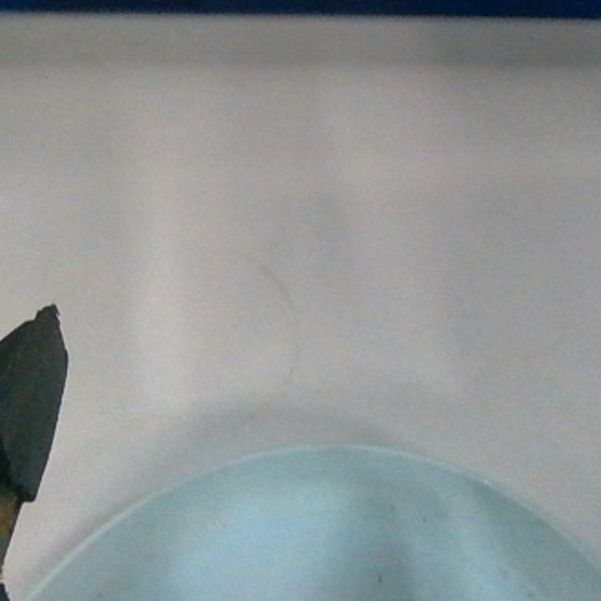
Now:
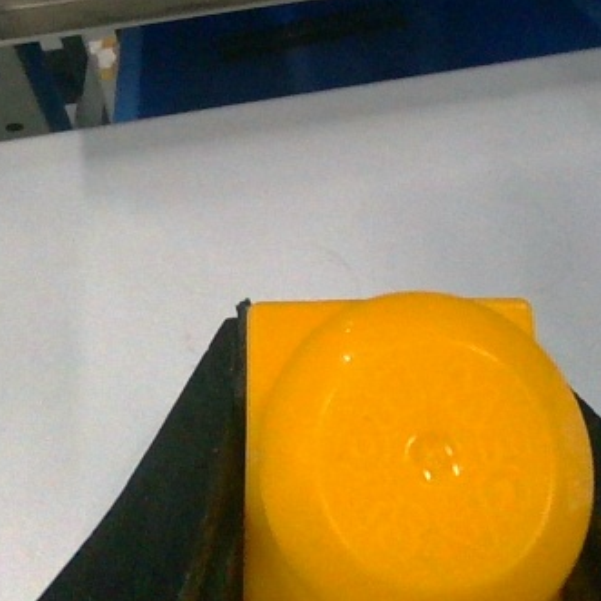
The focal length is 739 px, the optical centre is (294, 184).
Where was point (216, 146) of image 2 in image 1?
[112, 76]
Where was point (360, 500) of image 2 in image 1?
out of view
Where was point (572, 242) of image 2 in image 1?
[576, 298]
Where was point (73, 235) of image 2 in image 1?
out of view
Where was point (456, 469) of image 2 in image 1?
moved
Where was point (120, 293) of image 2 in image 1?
out of view
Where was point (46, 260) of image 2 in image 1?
out of view
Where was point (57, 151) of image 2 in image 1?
out of view
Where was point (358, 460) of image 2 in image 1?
out of view
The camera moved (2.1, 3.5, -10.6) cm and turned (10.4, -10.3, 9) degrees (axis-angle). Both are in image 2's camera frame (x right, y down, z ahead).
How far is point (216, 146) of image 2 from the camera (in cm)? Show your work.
Same point in image 1: (112, 76)
Lens distortion: small
Corrected for the turn = (112, 76) rotated by (-10.4, 10.3, -9) degrees = (245, 230)
Parallax in y = 230 - 146 = 84 px
Pixels from centre = 230 - 184 = 46 px
Depth = (focal length * move down - pixels from centre * move ahead) / parallax = (739 * 3.5 - 46 * (-10.6)) / 84 = (2586.5 - (-487.6)) / 84 = 3074.1 / 84 = 36.6 cm
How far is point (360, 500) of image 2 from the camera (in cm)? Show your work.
Same point in image 1: out of view, so can't triangulate
Depth by eye ≈ 6.1 cm
